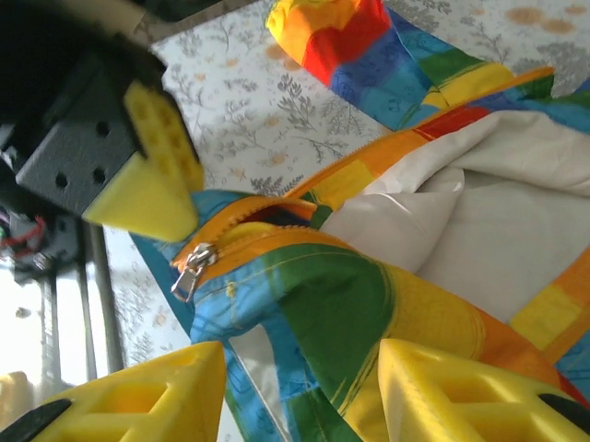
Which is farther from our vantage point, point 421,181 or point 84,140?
point 421,181

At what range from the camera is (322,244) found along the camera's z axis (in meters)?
0.150

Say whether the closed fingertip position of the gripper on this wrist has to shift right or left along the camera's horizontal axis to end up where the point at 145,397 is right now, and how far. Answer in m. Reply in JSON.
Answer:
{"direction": "left", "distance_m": 0.032}

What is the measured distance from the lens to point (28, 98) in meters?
0.138

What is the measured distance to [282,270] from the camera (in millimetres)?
138

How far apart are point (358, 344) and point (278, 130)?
29.0cm

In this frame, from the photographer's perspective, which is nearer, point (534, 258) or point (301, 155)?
point (534, 258)

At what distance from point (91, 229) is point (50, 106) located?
0.264m

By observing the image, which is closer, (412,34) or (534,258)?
(534,258)

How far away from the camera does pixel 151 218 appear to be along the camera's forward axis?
0.145 meters

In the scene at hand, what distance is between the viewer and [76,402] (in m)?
0.063

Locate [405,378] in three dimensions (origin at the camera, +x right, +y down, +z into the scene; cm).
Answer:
(2.1, 3.1, 7.1)

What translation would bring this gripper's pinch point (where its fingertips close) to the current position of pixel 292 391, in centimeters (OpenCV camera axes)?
(-0.5, 8.5, 16.0)

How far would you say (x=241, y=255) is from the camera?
0.477 ft

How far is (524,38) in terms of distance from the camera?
413 millimetres

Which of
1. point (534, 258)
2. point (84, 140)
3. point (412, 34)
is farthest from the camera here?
point (412, 34)

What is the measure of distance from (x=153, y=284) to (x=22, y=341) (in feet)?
0.408

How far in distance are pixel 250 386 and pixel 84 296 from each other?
0.602ft

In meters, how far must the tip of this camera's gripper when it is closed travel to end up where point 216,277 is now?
0.065

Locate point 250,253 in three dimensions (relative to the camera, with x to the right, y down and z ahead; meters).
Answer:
(-0.019, 0.013, 0.145)

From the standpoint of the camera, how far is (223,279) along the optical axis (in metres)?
0.145

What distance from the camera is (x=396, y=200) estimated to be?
27.5 centimetres

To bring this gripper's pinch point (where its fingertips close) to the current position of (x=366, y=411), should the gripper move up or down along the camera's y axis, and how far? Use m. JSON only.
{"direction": "down", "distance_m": 0.059}

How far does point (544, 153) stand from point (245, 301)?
0.285 meters

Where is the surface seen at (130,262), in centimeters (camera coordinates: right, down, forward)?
(-16.0, 4.0, 34.2)

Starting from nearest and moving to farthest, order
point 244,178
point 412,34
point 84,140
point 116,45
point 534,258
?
1. point 84,140
2. point 116,45
3. point 534,258
4. point 244,178
5. point 412,34

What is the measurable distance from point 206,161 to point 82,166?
0.265 meters
